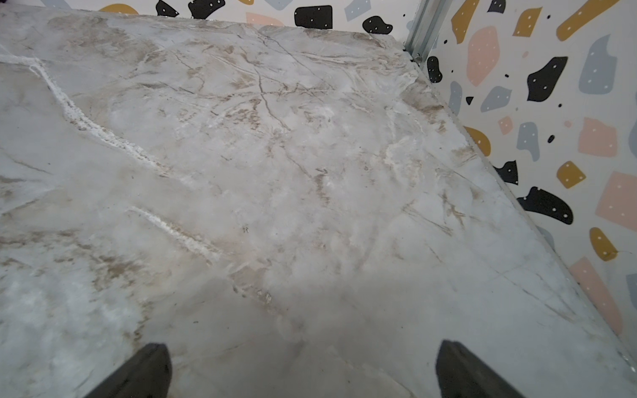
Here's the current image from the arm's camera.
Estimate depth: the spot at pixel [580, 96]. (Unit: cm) about 26.8 cm
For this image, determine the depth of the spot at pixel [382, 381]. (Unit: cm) about 15.2 cm
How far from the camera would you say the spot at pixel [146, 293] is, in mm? about 154 mm
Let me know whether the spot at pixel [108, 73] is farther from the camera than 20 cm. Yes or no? yes
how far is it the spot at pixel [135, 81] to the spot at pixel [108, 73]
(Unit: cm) about 2.8 cm
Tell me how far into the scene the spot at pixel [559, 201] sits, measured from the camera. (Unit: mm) about 288 mm
